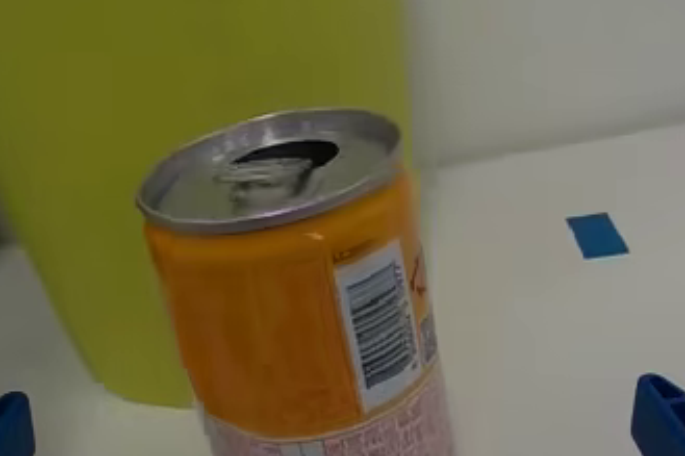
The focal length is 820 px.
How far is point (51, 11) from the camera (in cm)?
23.4
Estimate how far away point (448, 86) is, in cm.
44.8
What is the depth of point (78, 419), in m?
0.312
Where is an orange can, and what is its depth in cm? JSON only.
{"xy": [296, 286], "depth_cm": 13.6}
